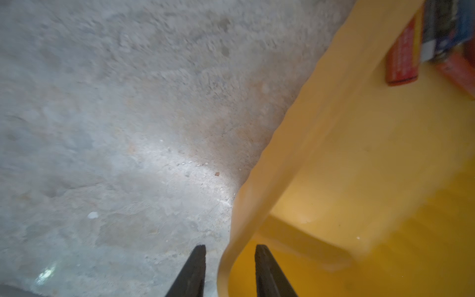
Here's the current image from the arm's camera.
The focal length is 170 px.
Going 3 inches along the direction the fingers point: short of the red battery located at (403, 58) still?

no

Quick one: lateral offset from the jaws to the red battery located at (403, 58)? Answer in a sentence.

The left-right offset of the red battery located at (403, 58) with respect to the end effector is 4.1 inches to the right.

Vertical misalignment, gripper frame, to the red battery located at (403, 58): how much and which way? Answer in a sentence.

In the gripper's frame, the red battery located at (403, 58)'s up/down displacement from the approach line is 3.7 inches up.

